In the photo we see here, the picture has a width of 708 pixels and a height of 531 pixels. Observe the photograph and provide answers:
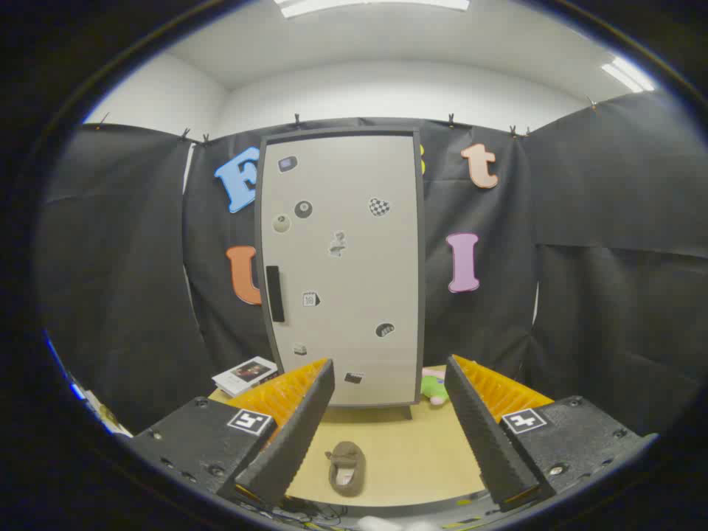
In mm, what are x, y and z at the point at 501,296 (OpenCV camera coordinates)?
(745, 176, 1061)

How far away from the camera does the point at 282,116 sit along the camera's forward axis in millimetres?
1068

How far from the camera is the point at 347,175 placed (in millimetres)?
515

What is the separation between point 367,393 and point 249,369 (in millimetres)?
466

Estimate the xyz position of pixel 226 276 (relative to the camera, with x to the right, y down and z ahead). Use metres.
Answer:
(-0.627, 0.056, 1.063)

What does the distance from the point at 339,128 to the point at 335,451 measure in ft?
3.17

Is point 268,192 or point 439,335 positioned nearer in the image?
point 268,192

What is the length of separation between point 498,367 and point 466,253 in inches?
31.78

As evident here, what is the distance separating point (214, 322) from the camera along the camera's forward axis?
42.51 inches

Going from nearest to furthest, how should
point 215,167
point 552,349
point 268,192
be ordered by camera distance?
point 268,192 < point 552,349 < point 215,167

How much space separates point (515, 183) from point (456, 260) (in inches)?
24.37

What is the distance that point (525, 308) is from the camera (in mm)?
1047

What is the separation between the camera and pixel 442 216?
104.5cm

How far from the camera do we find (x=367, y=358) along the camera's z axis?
0.56 m

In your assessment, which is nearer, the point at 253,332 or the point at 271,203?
the point at 271,203

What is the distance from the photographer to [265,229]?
1.750 ft

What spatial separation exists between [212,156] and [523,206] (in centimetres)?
173.9

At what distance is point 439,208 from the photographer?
1042 mm

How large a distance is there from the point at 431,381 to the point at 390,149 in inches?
32.62

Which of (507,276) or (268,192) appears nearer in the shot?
(268,192)

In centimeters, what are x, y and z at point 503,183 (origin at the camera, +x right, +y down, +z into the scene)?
(75.2, -50.4, 101.0)

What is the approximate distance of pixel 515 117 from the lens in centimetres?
96.1

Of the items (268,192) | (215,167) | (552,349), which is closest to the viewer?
(268,192)
